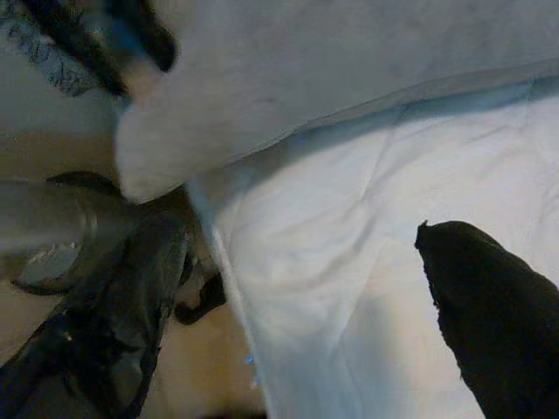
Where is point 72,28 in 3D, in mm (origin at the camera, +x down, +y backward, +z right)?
(-94, -182, -107)

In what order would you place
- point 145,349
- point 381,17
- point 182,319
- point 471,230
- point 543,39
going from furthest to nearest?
1. point 182,319
2. point 543,39
3. point 381,17
4. point 471,230
5. point 145,349

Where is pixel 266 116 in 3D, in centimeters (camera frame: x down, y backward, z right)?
(-5.5, -21.1, -0.7)

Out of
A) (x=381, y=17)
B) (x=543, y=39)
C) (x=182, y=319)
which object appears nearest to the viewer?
(x=381, y=17)

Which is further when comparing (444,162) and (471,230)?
(444,162)

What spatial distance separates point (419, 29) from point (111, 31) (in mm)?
167

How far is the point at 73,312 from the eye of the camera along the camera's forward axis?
6.0 centimetres

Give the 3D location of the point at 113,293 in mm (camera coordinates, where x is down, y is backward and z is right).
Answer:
(16, -65, -30)

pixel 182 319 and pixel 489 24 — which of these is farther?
pixel 182 319

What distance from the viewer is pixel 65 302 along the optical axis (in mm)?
64

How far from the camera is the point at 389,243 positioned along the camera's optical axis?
0.23 meters

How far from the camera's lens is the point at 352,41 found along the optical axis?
18.7cm

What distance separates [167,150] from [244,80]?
6.3cm

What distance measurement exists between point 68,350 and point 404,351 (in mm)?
196

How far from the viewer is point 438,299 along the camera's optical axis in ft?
0.30

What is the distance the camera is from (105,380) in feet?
0.20

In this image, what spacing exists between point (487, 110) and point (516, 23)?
0.07 meters

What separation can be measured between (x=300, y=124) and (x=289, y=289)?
0.11m

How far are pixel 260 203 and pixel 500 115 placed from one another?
0.18m

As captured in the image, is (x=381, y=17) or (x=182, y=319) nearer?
(x=381, y=17)

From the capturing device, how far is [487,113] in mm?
253

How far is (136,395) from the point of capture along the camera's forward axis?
66mm

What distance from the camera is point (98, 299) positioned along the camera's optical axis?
6.3 centimetres
